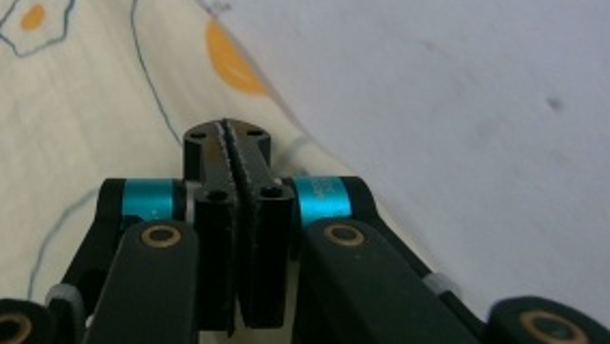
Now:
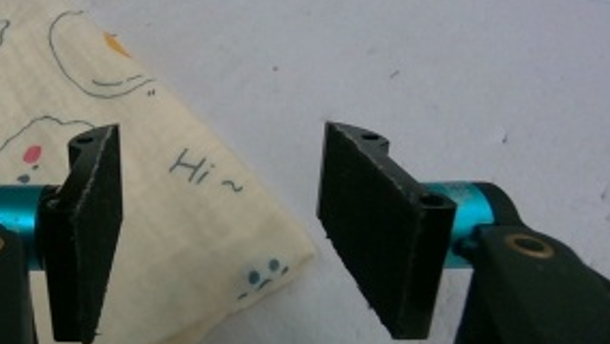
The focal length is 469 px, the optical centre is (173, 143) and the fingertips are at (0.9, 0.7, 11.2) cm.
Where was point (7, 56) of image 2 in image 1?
[71, 60]
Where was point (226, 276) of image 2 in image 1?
out of view
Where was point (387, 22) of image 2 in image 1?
out of view
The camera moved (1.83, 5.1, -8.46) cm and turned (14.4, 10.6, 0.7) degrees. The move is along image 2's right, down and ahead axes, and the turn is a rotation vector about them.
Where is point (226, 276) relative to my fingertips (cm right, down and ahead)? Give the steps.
In image 1: out of view, so can't triangulate
Depth by eye ≈ 14.1 cm
Right of the camera = (x − centre x) × depth ÷ focal length = (226 − 173) × 14.1 ÷ 469 = 1.6 cm
Down from the camera = (y − centre y) × depth ÷ focal length = (276 − 143) × 14.1 ÷ 469 = 4.0 cm
From the fingertips = (right, down, depth) − fingertips = (1.6, 4.0, 14.1) − (0.9, 0.7, 11.2) = (0.7, 3.3, 2.9) cm
Would closing now pinch that exact spot? no
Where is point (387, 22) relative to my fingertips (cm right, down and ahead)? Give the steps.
In image 1: out of view, so can't triangulate
Depth by eye ≈ 19.1 cm
Right of the camera = (x − centre x) × depth ÷ focal length = (387 − 173) × 19.1 ÷ 469 = 8.7 cm
Down from the camera = (y − centre y) × depth ÷ focal length = (22 − 143) × 19.1 ÷ 469 = -4.9 cm
From the fingertips = (right, down, depth) − fingertips = (8.7, -4.9, 19.1) − (0.9, 0.7, 11.2) = (7.8, -5.6, 7.9) cm
Would closing now pinch that exact spot? no
